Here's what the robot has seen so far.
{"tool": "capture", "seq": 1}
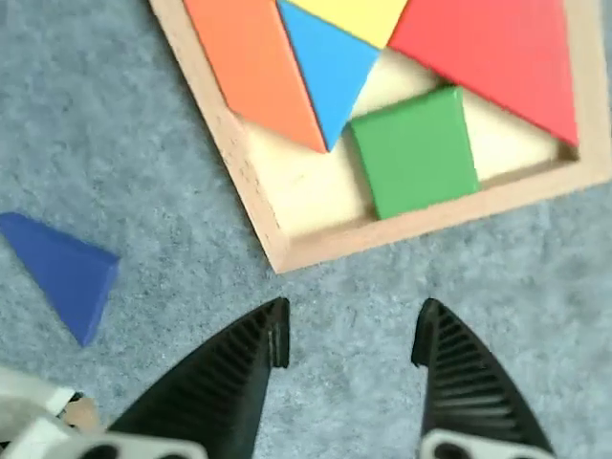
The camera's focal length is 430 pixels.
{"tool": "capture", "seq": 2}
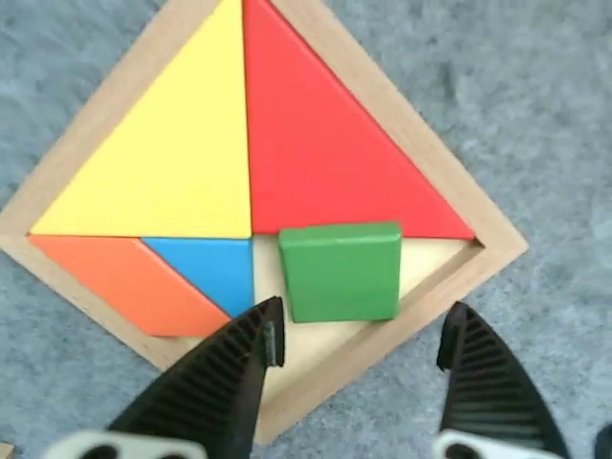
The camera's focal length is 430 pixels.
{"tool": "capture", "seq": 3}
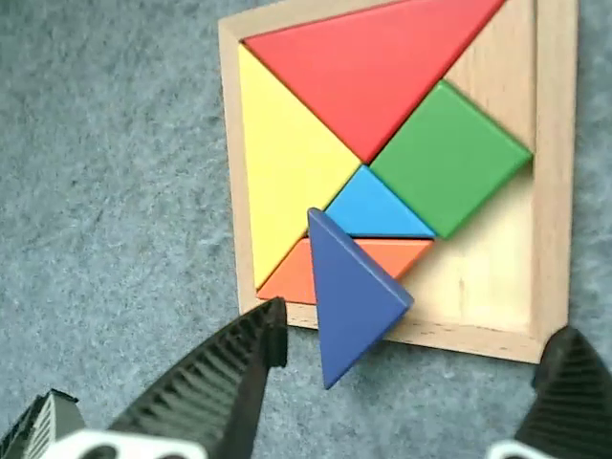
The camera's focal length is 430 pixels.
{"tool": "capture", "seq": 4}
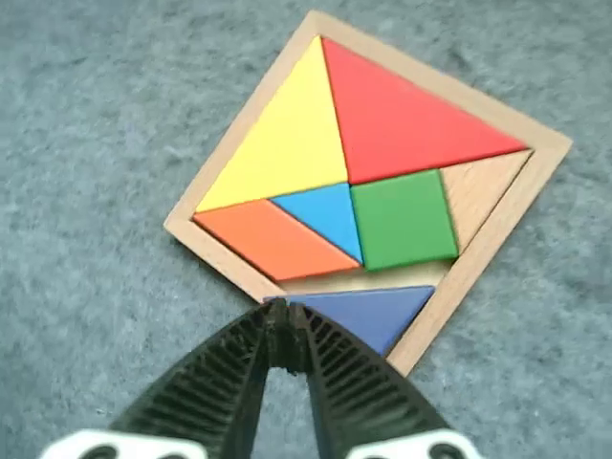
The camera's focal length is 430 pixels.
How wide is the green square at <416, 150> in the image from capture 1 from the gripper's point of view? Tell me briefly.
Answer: Around 34 mm, I'd say.
